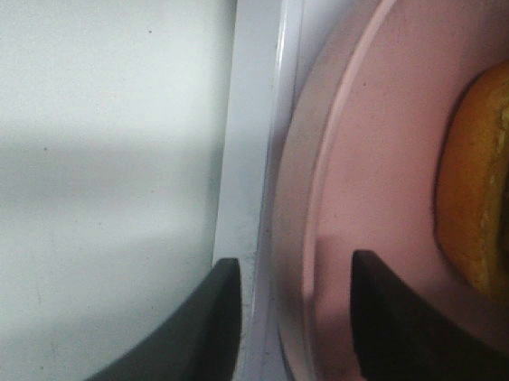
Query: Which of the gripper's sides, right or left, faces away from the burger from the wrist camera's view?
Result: left
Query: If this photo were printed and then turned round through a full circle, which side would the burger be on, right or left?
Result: right
